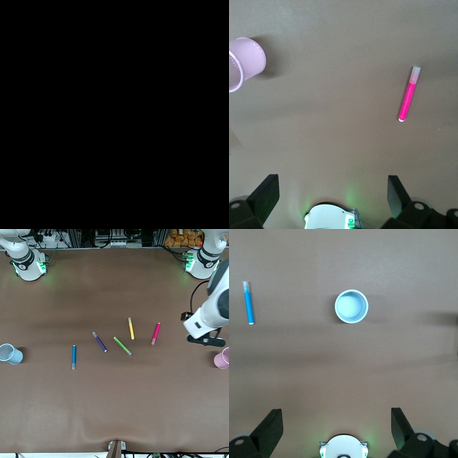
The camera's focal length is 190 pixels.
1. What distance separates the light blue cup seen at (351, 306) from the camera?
23.1 inches
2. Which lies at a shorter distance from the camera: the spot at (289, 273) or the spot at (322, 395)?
The spot at (289, 273)
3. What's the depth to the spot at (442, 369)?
25.3 inches
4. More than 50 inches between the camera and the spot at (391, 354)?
No
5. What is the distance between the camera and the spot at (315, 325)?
23.9 inches
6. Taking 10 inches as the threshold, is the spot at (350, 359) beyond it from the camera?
Yes
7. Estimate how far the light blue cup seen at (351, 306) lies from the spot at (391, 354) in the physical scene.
8.3 inches
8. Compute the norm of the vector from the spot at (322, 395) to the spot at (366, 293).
15.2 inches
